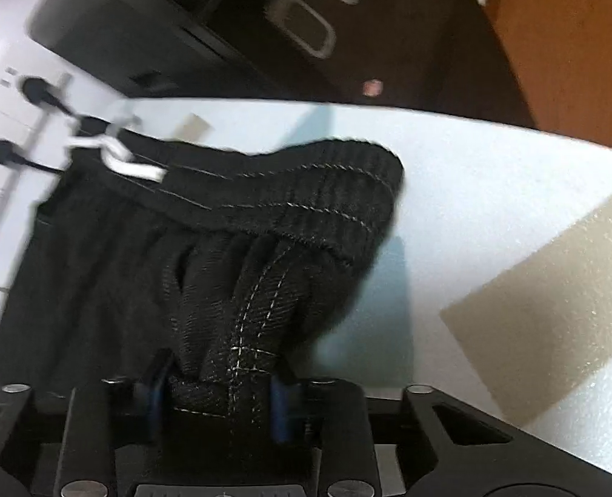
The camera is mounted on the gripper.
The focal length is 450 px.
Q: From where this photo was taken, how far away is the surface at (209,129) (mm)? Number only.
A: 314
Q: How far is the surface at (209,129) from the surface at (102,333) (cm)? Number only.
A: 16
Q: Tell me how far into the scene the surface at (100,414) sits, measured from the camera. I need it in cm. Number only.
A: 7
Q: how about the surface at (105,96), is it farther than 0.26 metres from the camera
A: Yep.
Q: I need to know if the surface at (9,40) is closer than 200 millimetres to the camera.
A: Nope.
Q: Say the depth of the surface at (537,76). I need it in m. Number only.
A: 0.98
